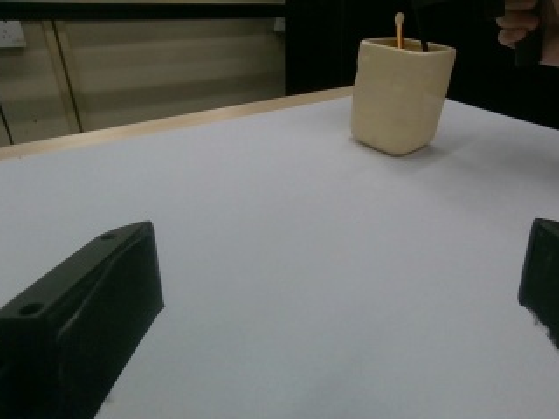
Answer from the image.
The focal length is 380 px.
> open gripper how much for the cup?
96 millimeters
